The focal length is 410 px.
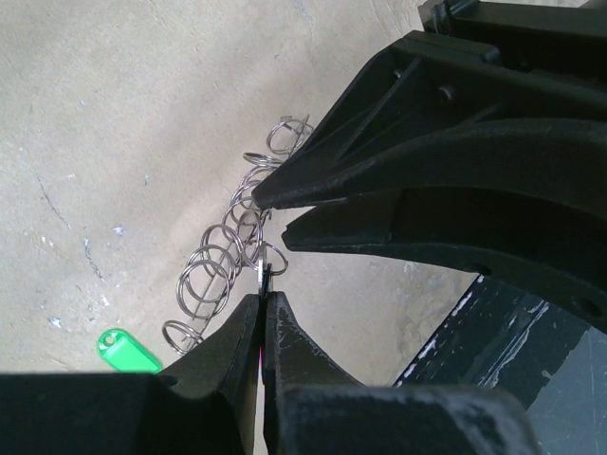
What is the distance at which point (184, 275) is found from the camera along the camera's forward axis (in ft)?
0.882

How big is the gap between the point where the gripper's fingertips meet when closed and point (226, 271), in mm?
134

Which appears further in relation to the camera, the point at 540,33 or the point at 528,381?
the point at 528,381

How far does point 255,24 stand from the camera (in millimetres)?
262

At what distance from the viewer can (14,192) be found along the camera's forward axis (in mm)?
238

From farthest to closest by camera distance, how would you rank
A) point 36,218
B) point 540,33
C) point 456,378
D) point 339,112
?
point 456,378
point 36,218
point 339,112
point 540,33

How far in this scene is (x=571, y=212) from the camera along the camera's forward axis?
120 mm

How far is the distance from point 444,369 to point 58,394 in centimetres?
33.5

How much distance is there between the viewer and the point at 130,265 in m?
0.259

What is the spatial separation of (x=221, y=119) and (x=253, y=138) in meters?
0.024

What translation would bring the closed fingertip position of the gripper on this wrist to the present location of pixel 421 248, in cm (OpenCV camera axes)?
(5.5, -1.9, -0.3)

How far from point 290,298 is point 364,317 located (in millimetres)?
60

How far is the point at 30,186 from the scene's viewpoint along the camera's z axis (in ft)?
0.787

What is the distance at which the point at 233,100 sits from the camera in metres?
0.265

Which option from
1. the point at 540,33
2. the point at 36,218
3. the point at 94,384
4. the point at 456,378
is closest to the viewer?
the point at 94,384

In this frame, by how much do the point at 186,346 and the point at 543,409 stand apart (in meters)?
0.302

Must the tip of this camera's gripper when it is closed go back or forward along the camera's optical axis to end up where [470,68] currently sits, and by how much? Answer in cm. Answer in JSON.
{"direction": "back", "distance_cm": 3.5}

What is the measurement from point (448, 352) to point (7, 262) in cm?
31.7

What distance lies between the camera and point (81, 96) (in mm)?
241

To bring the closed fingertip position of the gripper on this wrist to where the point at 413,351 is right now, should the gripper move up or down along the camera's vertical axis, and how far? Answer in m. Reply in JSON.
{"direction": "down", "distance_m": 0.070}

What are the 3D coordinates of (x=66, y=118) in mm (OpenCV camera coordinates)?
(-144, -66, 241)

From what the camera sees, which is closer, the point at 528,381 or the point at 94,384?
the point at 94,384

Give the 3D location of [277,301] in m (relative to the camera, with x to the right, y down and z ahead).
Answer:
(-0.009, 0.024, 0.132)

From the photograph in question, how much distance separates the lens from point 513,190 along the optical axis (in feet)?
0.334

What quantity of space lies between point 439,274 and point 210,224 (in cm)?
17.8

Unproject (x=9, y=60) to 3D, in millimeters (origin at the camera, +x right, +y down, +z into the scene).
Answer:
(-171, -98, 230)

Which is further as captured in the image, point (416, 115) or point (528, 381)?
point (528, 381)
